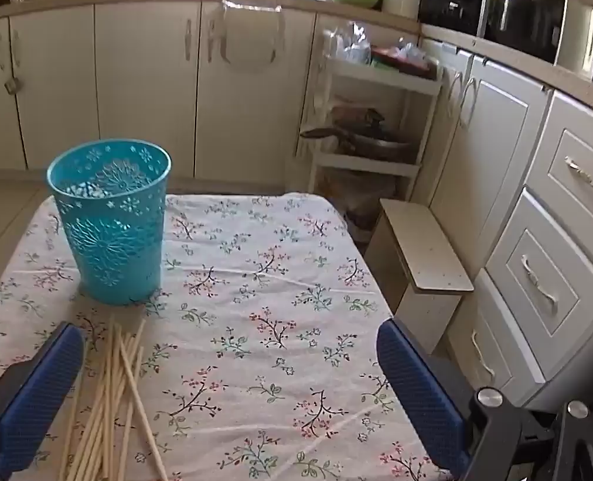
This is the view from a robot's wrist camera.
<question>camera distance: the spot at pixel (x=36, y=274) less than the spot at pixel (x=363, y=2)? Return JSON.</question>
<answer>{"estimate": true}</answer>
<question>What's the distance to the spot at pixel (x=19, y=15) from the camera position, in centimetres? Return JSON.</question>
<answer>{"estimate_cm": 79.0}</answer>
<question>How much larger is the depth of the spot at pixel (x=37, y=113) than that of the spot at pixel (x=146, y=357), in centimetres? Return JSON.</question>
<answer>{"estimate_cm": 70.5}</answer>
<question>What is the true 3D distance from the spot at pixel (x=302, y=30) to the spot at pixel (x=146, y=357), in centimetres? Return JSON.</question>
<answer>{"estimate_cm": 106.2}</answer>
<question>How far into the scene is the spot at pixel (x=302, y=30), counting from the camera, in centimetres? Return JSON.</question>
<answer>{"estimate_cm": 101.5}</answer>
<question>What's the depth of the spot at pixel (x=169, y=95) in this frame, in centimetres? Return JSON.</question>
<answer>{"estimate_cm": 109.3}</answer>
